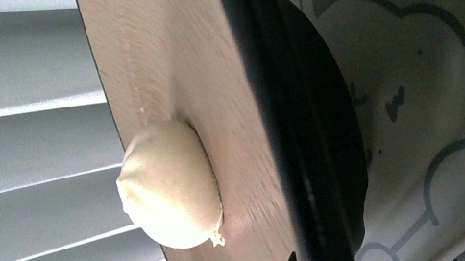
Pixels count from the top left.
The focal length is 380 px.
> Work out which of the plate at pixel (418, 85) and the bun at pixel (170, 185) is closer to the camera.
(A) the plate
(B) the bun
(A)
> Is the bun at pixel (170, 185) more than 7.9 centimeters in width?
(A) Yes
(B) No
(B)
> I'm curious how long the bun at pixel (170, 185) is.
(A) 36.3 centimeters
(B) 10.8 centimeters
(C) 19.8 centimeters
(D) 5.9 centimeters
(D)
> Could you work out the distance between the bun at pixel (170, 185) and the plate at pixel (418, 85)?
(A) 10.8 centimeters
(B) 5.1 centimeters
(A)
